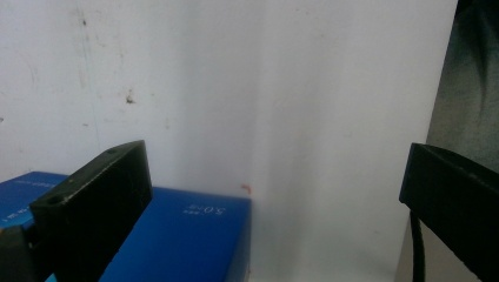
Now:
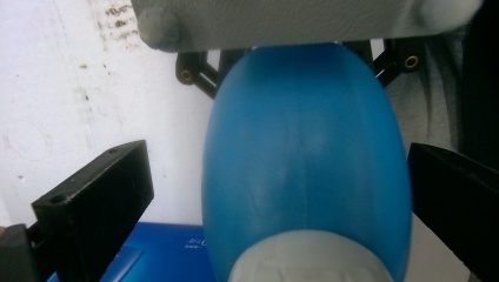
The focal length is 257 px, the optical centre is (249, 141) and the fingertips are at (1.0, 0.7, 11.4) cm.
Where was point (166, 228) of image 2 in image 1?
[164, 193]
